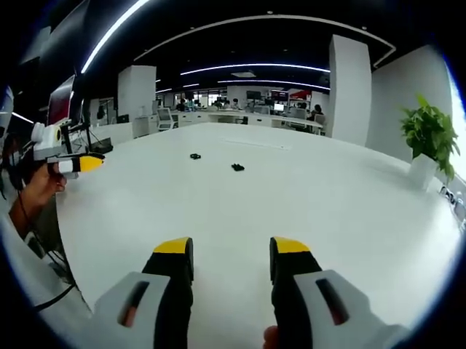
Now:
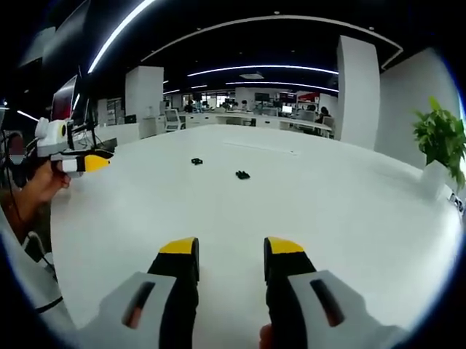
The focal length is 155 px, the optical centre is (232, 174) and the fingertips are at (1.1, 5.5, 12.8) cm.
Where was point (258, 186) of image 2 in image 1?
[254, 181]
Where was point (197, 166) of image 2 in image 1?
[195, 161]
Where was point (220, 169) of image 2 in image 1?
[216, 165]
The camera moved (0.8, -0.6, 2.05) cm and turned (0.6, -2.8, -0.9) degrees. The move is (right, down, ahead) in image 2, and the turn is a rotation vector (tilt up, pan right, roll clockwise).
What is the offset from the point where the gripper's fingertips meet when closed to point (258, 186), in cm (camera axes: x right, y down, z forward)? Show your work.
Match in image 1: (254, 181)
Lens distortion: small
With the camera's turn undone = (254, 181) rotated by (-0.6, 2.8, 0.9) degrees = (262, 183)
Shift in x = 262 - 258 = 4 px, too small to triangulate
Estimated depth ≈ 26.9 cm
Right of the camera = (x - centre x) × depth / focal length = (258 - 232) × 26.9 / 155 = 4.5 cm
Down from the camera = (y - centre y) × depth / focal length = (186 - 174) × 26.9 / 155 = 2.1 cm
From the fingertips = (right, down, depth) - fingertips = (4.5, 2.1, 26.9) - (1.1, 5.5, 12.8) = (3.4, -3.4, 14.1) cm
Between the fingers? no
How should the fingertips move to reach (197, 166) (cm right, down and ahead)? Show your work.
Match in image 1: (195, 161)
Lens distortion: small
With the camera's turn undone = (195, 161) rotated by (-0.6, 2.8, 0.9) degrees = (203, 162)
Shift in x = 203 - 197 = 6 px, too small to triangulate
Estimated depth ≈ 35.0 cm
Right of the camera ≈ -8.1 cm
Down from the camera ≈ -1.9 cm
From the fingertips = (right, down, depth) - fingertips = (-8.1, -1.9, 35.0) - (1.1, 5.5, 12.8) = (-9.2, -7.4, 22.2) cm
Between the fingers? no
